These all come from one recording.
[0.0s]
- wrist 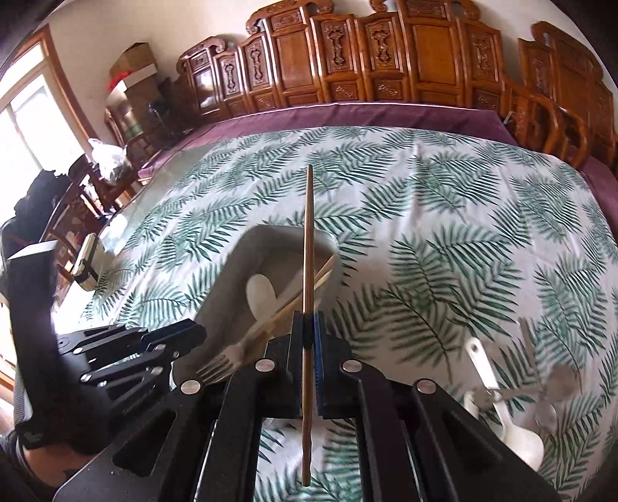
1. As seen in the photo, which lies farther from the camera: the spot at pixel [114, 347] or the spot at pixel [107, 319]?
The spot at pixel [107, 319].
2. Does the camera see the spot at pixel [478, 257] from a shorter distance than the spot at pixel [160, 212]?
Yes.
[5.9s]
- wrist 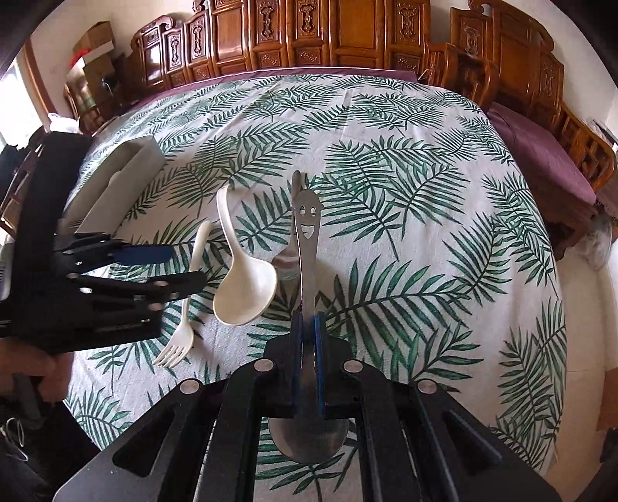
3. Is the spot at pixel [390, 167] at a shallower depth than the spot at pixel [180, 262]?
No.
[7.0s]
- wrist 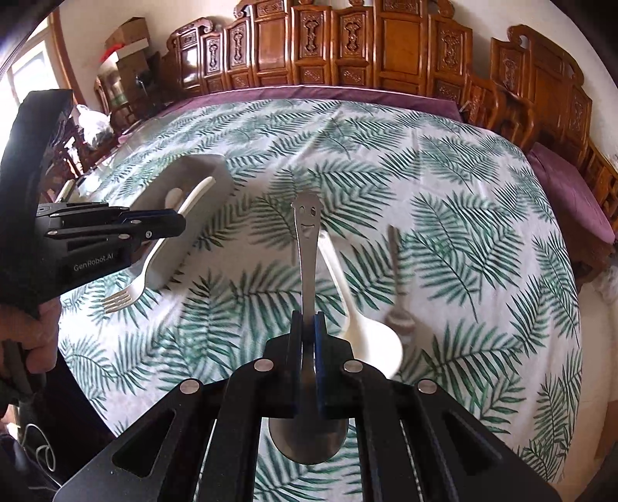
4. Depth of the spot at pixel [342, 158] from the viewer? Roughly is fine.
Approximately 0.36 meters.
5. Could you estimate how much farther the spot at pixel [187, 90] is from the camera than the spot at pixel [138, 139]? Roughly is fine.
Approximately 0.64 meters.
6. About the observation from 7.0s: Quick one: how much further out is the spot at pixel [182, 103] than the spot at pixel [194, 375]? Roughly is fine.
Approximately 1.04 meters.
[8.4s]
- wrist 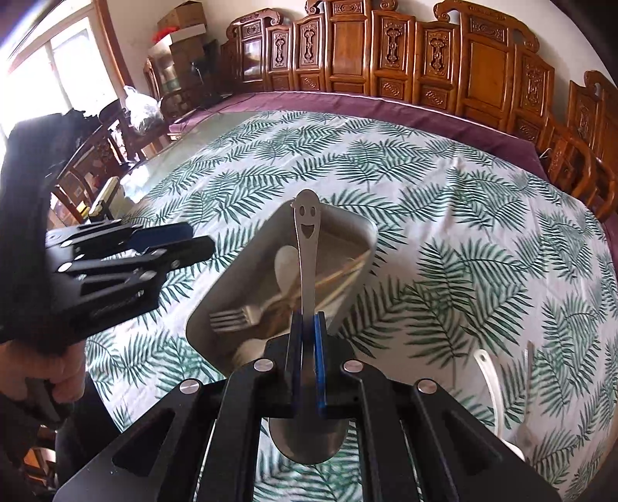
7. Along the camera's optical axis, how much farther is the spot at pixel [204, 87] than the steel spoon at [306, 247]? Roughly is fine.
Approximately 1.08 meters.
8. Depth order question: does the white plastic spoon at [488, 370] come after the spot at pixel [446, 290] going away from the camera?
No.
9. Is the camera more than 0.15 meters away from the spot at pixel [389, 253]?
Yes.
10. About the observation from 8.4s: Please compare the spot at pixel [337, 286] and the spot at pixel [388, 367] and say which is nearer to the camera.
The spot at pixel [388, 367].
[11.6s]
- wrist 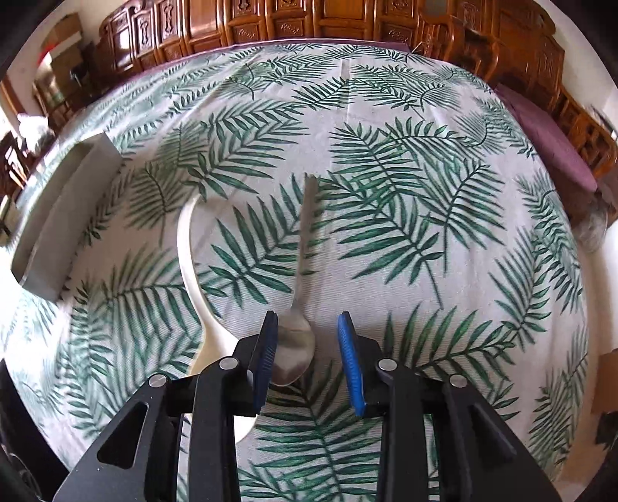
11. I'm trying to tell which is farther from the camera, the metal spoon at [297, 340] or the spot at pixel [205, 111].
The spot at pixel [205, 111].
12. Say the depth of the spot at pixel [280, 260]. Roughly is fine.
Approximately 0.15 meters.
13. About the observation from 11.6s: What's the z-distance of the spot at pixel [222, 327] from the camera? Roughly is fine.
Approximately 0.13 meters.
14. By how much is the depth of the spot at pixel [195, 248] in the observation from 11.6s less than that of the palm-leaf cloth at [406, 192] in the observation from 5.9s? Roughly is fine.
0.07 meters.
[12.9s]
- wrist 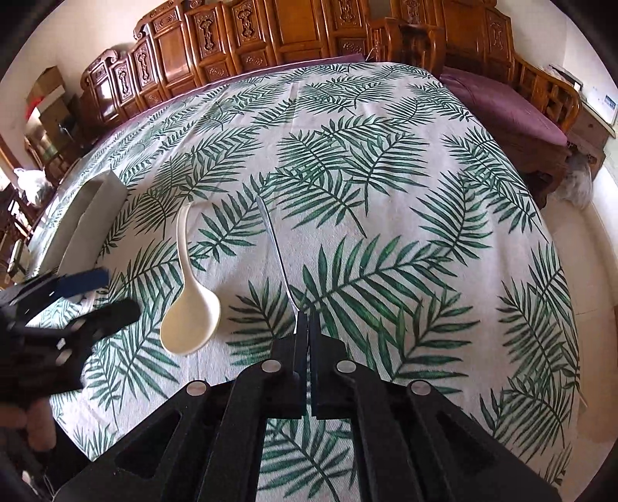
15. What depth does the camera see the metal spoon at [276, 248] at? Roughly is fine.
Approximately 0.19 meters.
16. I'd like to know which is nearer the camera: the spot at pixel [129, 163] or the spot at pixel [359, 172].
The spot at pixel [359, 172].
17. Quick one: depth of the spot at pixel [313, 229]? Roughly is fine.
Approximately 0.20 meters.
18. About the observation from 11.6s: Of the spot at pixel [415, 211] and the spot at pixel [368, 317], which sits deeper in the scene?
The spot at pixel [415, 211].
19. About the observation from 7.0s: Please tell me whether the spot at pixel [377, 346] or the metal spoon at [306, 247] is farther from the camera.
The spot at pixel [377, 346].
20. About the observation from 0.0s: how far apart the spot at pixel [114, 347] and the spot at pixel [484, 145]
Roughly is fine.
Approximately 0.67 meters.
